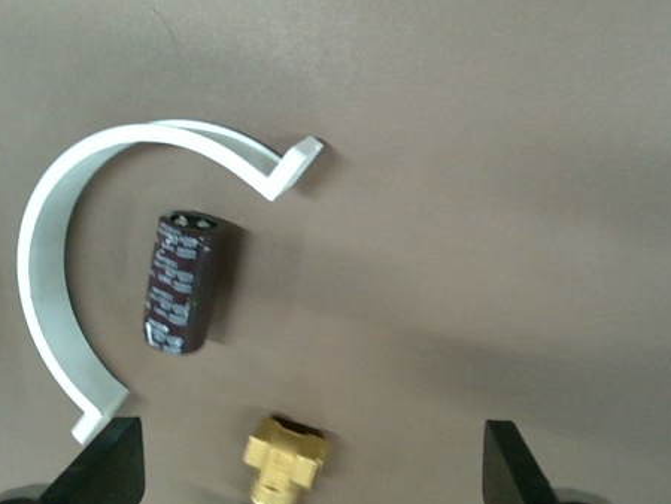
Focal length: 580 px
point (6, 392) camera range - 340 millimeters
distance point (400, 325) to point (482, 17) - 135 millimeters
depth at point (670, 386) - 240 millimeters
point (400, 325) vs point (482, 17) farther - Point (400, 325)
point (234, 139) z distance from camera - 251 millimeters
point (427, 227) range from camera - 248 millimeters
point (160, 325) depth from viewpoint - 265 millimeters
3D dist point (6, 392) to point (427, 227) - 264 millimeters
